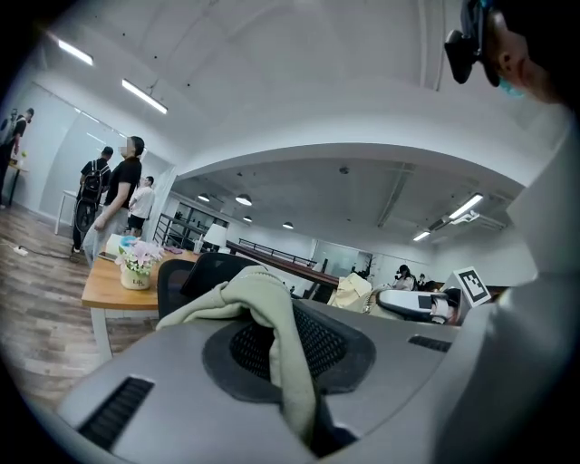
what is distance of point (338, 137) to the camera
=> 1.12 m.
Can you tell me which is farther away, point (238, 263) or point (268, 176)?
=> Point (268, 176).
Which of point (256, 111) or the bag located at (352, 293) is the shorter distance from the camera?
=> The bag located at (352, 293).
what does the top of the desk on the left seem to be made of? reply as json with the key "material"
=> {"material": "wood"}
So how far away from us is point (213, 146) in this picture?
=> 2.44 m.
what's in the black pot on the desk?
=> flowers, but the pot is whitish, not black
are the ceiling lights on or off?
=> on
